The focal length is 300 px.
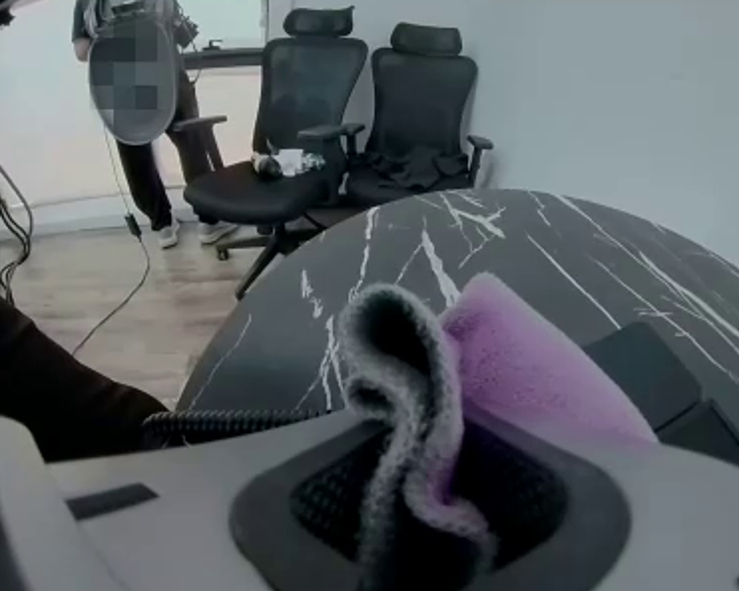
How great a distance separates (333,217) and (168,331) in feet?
2.652

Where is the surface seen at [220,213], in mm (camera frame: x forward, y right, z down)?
(958, -504, -257)

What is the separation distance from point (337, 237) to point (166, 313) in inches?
46.71

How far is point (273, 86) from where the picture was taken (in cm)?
113.8

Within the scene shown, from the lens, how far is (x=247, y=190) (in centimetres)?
101.4

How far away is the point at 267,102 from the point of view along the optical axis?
3.845 feet

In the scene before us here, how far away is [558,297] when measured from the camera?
25.9cm

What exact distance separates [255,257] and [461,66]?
53.10 inches

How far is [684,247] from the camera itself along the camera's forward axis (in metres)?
0.335

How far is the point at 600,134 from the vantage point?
591 millimetres

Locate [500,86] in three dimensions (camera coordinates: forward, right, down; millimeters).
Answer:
(1005, 531, -890)

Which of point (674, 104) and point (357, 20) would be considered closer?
point (674, 104)

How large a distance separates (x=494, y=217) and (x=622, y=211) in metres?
0.302

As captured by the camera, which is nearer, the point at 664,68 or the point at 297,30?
the point at 664,68

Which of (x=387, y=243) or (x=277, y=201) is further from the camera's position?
(x=277, y=201)

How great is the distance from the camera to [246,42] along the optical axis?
53.46 inches

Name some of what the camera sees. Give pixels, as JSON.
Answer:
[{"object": "person", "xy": [146, 172]}, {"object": "purple cloth", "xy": [538, 367]}]

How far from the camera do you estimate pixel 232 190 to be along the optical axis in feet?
3.310
